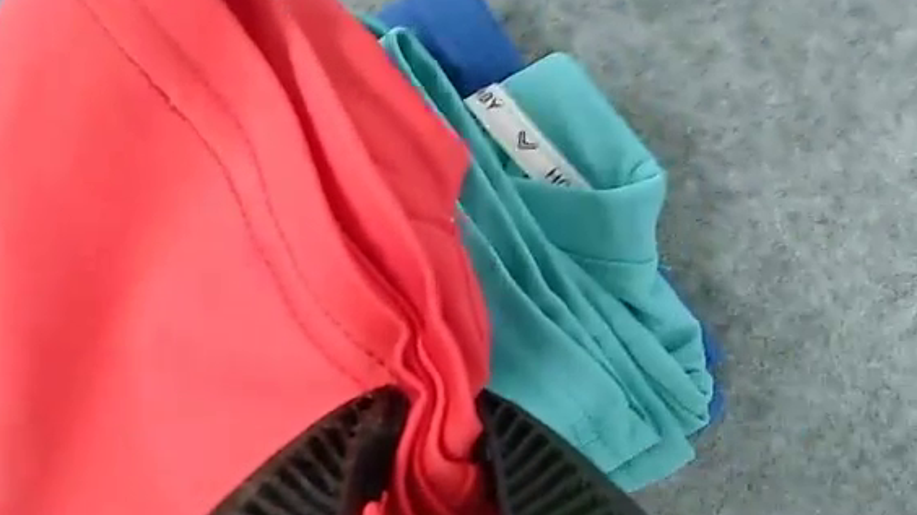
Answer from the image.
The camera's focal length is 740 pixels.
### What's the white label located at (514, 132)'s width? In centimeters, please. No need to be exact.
1 cm

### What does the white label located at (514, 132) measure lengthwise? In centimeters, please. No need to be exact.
3 cm

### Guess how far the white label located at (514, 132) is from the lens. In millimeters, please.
197 mm

